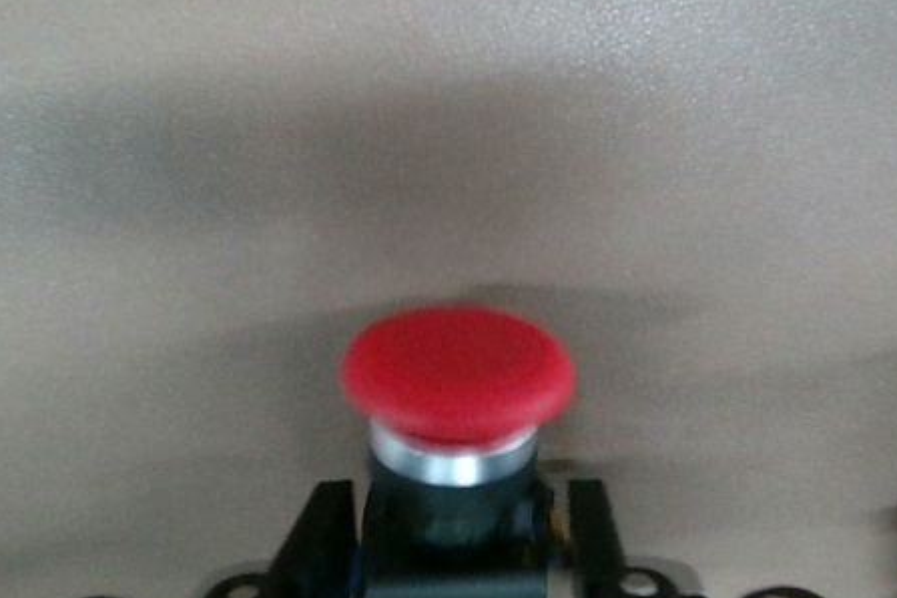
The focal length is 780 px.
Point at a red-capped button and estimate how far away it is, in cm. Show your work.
Pixel: (450, 374)
Edges: (342, 375), (572, 375)
Span in the image = 572 - 342 = 230 px
Physical span ≈ 3.8 cm
Distance = focal length × physical span / span in the image = 780 × 3.8 / 230 = 12.9 cm
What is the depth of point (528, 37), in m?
0.14
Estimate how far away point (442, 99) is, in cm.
14.5
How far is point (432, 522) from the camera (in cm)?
12.6
